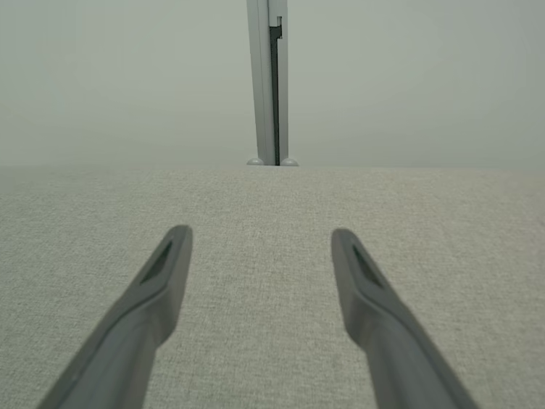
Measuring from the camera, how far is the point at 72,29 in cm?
66.1

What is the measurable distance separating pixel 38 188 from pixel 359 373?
0.40 m

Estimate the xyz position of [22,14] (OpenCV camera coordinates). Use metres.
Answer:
(-0.475, -0.362, 0.659)

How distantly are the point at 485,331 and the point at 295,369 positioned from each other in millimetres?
116

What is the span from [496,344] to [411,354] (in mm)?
175

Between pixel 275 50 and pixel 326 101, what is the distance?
0.419 ft

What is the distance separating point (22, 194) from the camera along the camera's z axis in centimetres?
38.7

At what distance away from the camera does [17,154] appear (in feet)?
2.69

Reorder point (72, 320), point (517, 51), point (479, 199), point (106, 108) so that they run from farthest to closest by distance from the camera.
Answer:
point (106, 108)
point (517, 51)
point (479, 199)
point (72, 320)

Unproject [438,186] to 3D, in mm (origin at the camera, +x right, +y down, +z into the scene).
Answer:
(172, -19, 371)

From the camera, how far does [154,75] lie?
0.68 m

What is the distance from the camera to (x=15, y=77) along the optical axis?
725mm

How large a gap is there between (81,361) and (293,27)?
63.8 cm

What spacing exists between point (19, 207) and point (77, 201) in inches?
2.47

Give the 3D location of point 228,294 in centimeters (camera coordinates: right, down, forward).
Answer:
(-3.0, 6.0, 23.7)

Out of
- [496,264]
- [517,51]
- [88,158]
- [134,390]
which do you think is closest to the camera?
[134,390]

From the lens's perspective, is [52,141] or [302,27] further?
[52,141]

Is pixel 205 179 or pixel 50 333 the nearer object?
pixel 50 333

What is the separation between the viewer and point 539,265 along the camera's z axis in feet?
0.84

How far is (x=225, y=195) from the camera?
36.1 centimetres

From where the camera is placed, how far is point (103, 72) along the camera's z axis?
2.272 ft

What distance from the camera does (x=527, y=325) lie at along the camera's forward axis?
0.21 m
